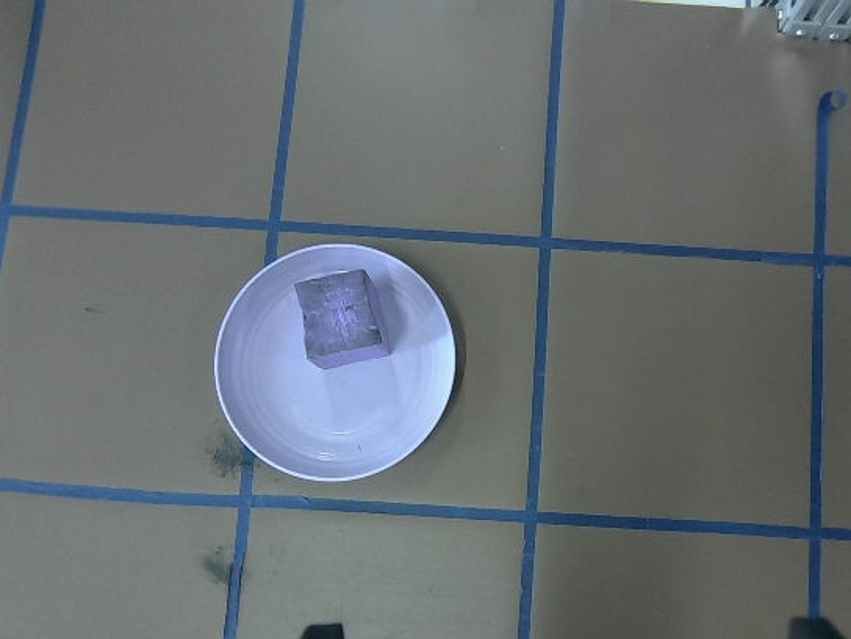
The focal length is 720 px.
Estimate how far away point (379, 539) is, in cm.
60.7
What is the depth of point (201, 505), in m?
0.61
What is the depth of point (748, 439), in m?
0.62
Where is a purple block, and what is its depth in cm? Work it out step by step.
Pixel: (341, 317)
Endpoints: (331, 274), (350, 362)
Span in pixels = sqrt((350 - 331)**2 + (362 - 274)**2) = 90 px
Actual span ~ 7.3 cm
Distance = focal length * actual span / span in pixels = 720 * 7.3 / 90 = 58.4 cm
